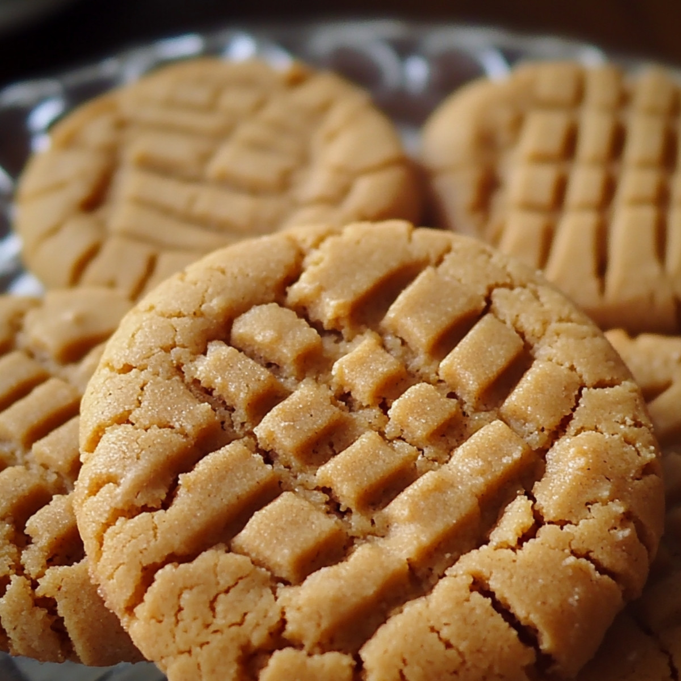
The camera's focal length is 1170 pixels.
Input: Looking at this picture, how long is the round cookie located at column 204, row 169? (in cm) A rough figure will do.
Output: I make the round cookie located at column 204, row 169 about 7 cm.
